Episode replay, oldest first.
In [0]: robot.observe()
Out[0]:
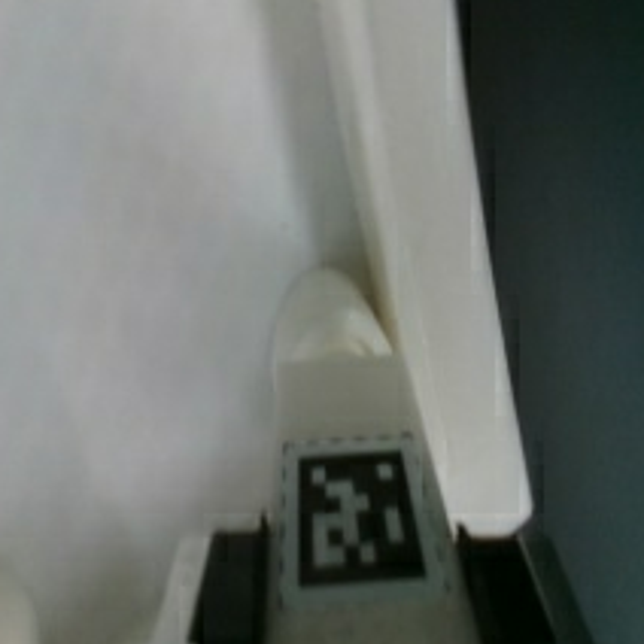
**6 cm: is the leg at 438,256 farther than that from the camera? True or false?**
True

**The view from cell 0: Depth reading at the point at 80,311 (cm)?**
13.8 cm

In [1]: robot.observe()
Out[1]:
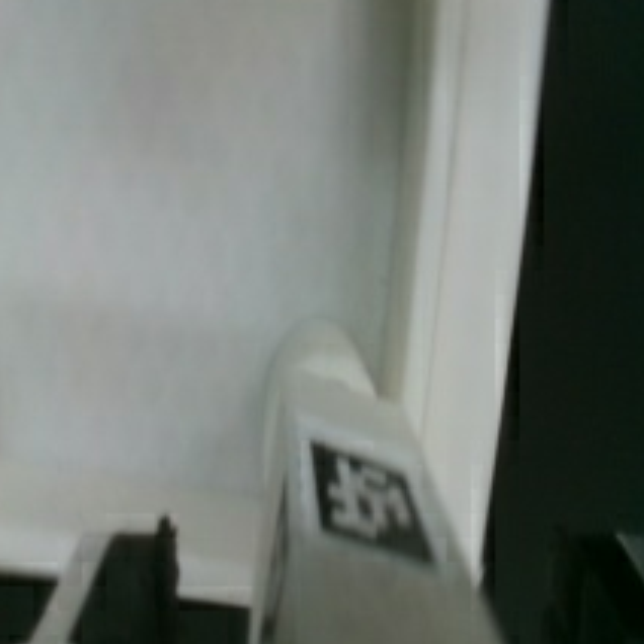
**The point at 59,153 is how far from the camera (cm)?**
13.5 cm

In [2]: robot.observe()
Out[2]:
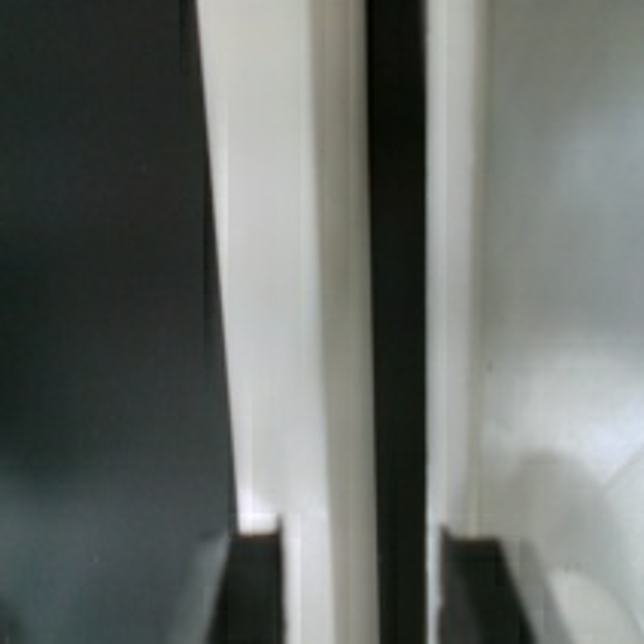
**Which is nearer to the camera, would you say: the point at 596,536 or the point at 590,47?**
The point at 590,47

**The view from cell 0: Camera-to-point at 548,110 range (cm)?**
15.4 cm

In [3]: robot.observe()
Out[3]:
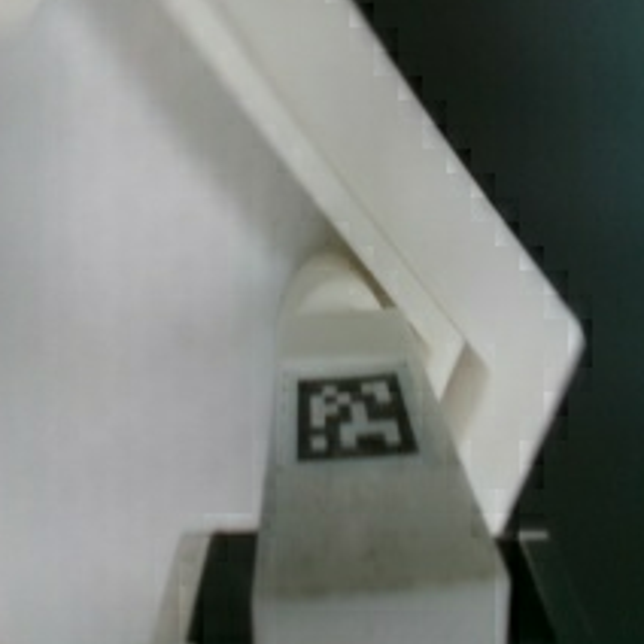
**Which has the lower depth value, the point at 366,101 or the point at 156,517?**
The point at 366,101

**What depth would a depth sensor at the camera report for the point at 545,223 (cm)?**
16.2 cm

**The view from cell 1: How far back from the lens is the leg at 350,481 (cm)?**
8.7 cm

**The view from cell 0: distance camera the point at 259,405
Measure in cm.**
15.1 cm

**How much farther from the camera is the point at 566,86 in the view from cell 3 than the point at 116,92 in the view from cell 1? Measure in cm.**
2.2 cm

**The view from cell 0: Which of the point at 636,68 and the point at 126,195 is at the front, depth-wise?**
The point at 126,195

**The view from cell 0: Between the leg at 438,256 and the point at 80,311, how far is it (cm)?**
10.0 cm

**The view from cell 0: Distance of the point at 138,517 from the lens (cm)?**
15.1 cm

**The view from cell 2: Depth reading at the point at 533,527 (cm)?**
11.2 cm

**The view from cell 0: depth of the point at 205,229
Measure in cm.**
14.0 cm

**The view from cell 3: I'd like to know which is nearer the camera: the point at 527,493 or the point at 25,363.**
The point at 25,363

